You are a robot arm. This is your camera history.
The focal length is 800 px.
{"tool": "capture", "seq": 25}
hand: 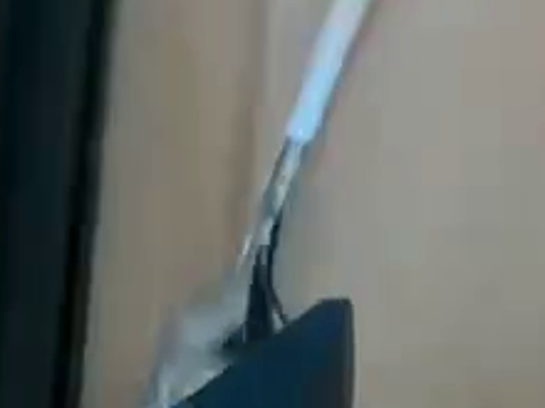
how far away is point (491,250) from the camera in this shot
16 cm.
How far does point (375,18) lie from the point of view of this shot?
18 cm.
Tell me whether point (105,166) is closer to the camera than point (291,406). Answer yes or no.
No.
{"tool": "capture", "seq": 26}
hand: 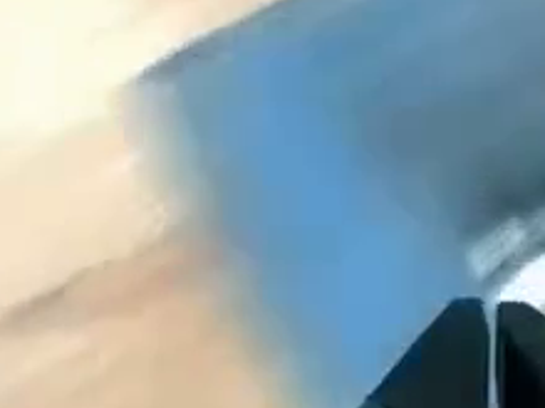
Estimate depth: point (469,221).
14 cm.
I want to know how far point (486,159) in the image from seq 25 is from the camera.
17 cm.
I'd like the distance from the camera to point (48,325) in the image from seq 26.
17 cm.
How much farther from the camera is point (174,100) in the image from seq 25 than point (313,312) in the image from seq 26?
3 cm.
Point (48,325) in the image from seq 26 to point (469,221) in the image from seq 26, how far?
8 cm.
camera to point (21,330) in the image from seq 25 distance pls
17 cm.
